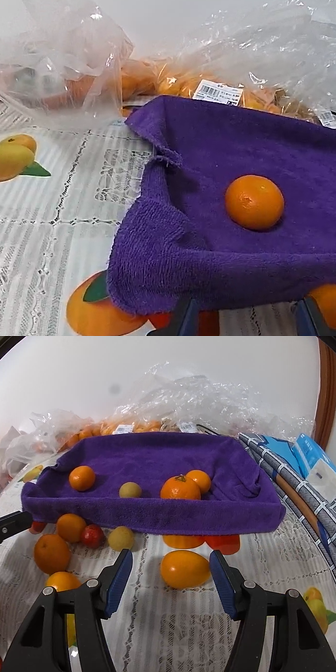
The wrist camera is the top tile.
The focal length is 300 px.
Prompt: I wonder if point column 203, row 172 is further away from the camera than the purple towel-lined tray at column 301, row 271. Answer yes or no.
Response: yes

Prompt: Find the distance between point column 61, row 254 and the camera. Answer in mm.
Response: Approximately 168 millimeters.

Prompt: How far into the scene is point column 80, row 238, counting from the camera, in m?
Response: About 0.180 meters.

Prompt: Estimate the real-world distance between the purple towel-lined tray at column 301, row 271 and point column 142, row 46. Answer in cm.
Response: roughly 39.9 centimeters

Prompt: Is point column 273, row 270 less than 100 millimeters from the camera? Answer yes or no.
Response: no

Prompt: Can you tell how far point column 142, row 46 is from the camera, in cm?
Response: About 43.3 centimeters from the camera.

